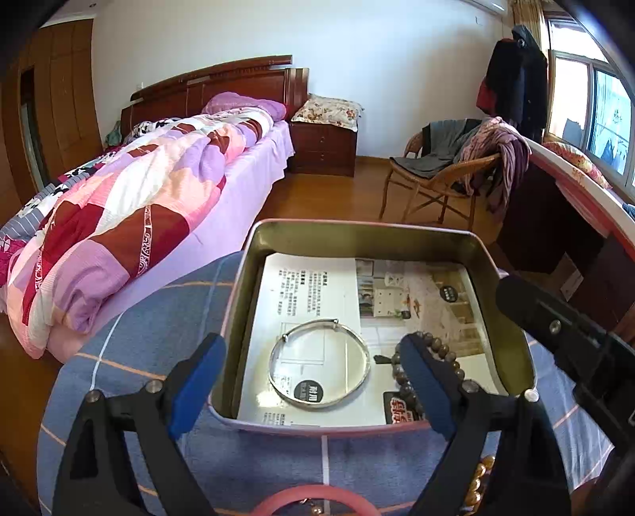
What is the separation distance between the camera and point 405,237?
0.20m

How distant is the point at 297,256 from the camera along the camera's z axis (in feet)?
0.73

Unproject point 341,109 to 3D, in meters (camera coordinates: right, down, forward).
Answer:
(0.241, -1.243, 1.573)

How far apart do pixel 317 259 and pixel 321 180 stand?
5.783ft

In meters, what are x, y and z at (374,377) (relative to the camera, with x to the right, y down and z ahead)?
(0.044, 0.073, 0.150)

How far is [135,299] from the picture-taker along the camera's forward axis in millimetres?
390

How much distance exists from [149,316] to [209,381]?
13.2 centimetres

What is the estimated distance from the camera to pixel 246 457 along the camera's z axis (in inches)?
4.43

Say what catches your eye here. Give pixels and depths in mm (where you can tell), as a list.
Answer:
- shallow metal tin (357, 234): 200 mm
- thin silver bangle (320, 363)

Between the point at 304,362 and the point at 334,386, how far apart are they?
2.7 cm

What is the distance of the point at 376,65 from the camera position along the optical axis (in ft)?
4.81

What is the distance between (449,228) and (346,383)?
1527 millimetres

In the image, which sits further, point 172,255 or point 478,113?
point 478,113

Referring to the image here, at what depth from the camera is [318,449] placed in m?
0.12

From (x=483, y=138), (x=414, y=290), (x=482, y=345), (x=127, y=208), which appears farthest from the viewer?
(x=483, y=138)

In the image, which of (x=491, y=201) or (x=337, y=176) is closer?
(x=491, y=201)

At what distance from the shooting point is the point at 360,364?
0.511 ft

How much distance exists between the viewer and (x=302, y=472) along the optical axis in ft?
0.35
